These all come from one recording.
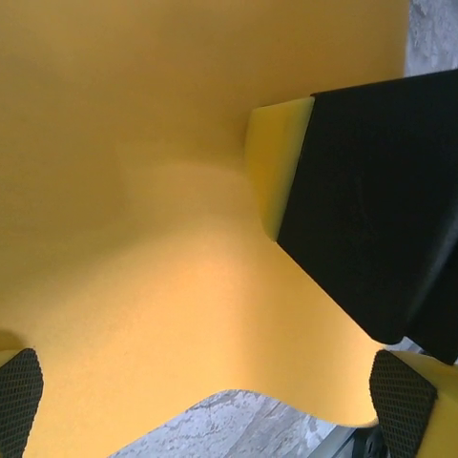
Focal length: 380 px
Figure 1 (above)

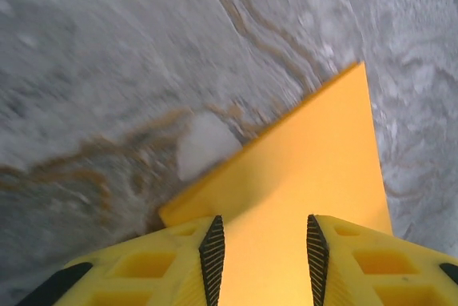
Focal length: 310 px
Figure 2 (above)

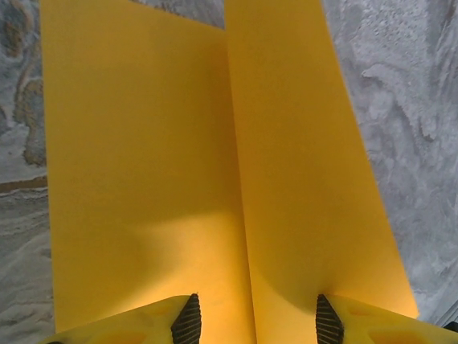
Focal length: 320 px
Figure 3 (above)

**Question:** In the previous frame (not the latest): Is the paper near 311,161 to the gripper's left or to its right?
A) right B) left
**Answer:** A) right

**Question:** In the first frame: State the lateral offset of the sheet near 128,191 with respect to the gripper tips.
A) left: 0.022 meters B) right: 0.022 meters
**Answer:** A) left: 0.022 meters

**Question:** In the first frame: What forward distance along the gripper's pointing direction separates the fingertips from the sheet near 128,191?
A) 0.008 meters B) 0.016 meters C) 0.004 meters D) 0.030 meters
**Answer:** D) 0.030 meters

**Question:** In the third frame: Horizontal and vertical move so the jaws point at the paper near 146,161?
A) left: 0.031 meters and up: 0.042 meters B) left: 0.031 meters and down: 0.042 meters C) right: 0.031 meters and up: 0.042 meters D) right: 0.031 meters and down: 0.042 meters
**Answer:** A) left: 0.031 meters and up: 0.042 meters

